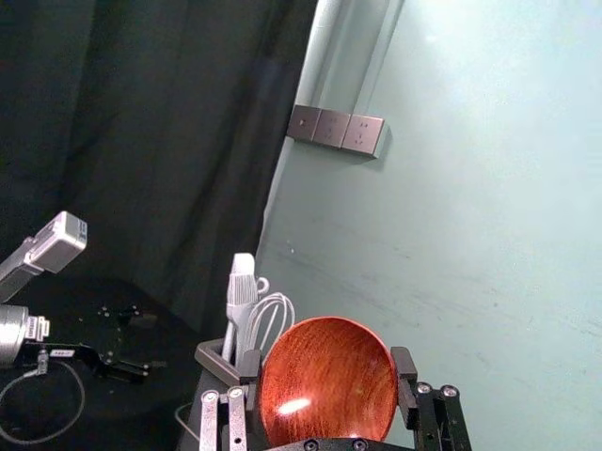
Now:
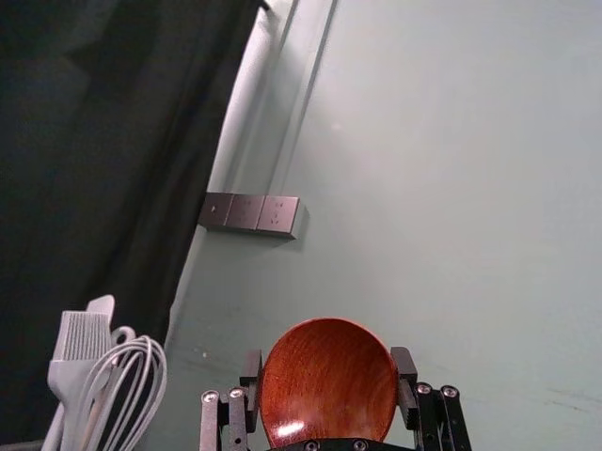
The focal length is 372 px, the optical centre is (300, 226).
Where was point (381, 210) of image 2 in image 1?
[465, 139]
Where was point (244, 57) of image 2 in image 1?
out of view
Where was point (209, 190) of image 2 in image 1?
[297, 103]
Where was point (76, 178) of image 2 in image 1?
[185, 100]
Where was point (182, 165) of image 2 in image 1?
[273, 79]
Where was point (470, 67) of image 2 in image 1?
out of view
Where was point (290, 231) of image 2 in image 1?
[372, 152]
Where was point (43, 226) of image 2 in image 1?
[164, 145]
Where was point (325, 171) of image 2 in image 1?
[413, 90]
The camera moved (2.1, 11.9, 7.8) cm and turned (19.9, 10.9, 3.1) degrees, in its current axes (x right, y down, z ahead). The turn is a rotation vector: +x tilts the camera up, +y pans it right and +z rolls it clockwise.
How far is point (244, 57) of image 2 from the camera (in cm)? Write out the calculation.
Match in image 1: out of view, so can't triangulate
Depth ≈ 109.1 cm
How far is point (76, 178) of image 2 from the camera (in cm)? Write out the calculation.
Match in image 1: (185, 100)
Lens distortion: small
Corrected for the turn = (185, 100) rotated by (-19.9, -10.9, -3.1) degrees = (106, 238)
Shift in y = 238 - 178 = 60 px
Pixels from centre = 238 - 226 = 12 px
Depth = (focal length × move down - pixels from centre × move ahead) / shift = (372 × 11.9 - 12 × 7.8) / 60 = (4426.8 - 93.6) / 60 = 4333.2 / 60 = 72.2 cm
